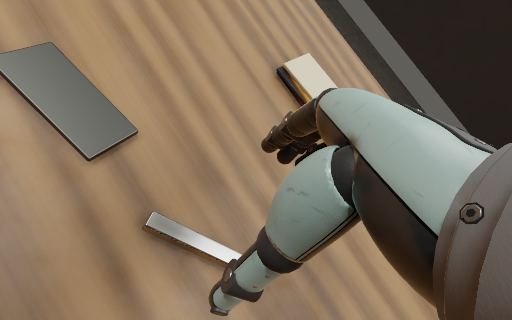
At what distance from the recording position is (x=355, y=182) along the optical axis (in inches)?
3.11

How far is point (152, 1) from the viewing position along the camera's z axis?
33.5 cm

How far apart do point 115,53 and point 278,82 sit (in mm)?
217

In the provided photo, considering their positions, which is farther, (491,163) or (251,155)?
(251,155)

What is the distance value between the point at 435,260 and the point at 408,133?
34 mm

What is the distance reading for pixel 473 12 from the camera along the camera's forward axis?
10.115ft

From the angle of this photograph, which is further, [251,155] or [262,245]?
[251,155]

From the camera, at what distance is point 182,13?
0.35 meters

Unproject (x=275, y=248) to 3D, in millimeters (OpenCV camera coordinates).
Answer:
(8, 35, 107)

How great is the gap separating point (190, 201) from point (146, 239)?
4.9 centimetres

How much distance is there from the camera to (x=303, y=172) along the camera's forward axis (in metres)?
0.09

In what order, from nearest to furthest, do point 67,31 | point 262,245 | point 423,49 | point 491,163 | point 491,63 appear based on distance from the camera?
point 491,163
point 262,245
point 67,31
point 491,63
point 423,49

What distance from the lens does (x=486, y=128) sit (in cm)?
340.2

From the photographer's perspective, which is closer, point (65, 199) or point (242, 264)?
point (242, 264)

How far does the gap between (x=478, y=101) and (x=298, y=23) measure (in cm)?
394.7

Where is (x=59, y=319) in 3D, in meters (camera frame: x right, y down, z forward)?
(-0.122, 0.099, 0.165)

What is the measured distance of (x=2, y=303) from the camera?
6.14 inches

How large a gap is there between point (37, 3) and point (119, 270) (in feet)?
0.85

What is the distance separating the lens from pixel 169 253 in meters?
0.21

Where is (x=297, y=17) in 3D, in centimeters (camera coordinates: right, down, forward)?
(8.3, -28.3, 53.1)

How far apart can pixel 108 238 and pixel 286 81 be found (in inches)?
11.98

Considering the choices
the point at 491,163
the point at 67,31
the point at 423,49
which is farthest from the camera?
the point at 423,49

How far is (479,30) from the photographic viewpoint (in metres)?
3.11
